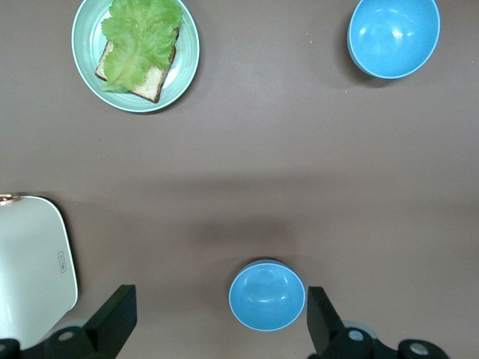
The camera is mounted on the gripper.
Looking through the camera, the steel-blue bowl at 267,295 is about 55.4 cm away.
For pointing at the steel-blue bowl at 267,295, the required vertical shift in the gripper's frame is down.
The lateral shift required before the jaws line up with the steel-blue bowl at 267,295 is 5.9 cm right.
